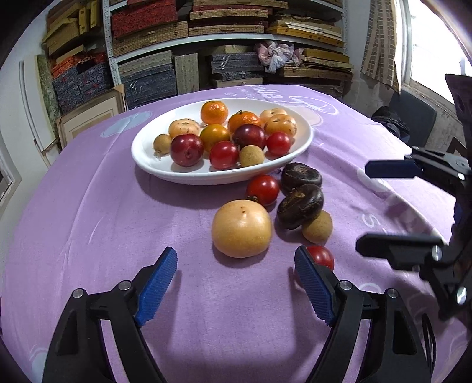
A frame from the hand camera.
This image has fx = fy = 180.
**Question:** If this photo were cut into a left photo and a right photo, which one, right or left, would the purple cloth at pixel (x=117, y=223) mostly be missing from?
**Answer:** right

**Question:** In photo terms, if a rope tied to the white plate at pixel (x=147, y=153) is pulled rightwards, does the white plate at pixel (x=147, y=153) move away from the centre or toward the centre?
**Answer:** toward the centre

